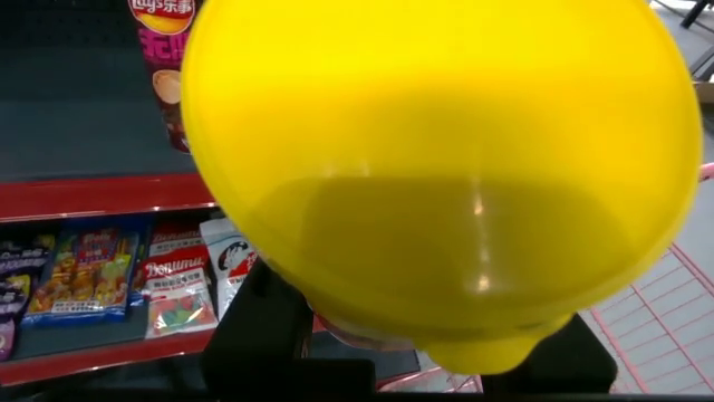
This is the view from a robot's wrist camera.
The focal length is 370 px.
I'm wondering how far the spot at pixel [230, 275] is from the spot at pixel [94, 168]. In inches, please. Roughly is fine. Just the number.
16
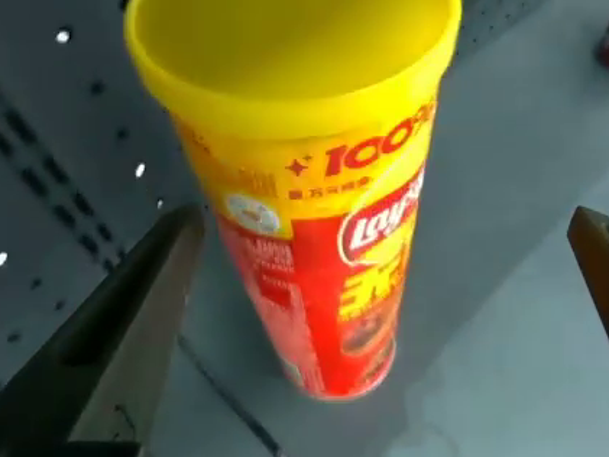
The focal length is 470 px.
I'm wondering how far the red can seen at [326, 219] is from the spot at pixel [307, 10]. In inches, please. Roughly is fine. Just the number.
2
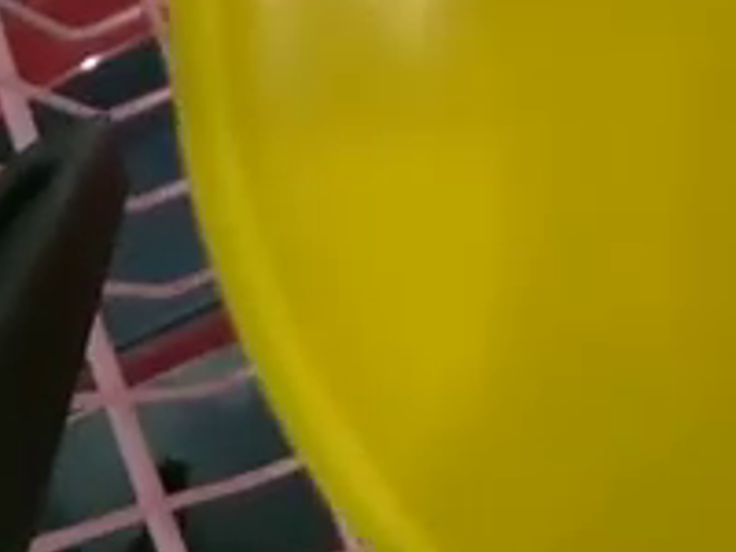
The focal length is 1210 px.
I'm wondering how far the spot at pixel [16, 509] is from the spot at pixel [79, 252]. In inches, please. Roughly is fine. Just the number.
1
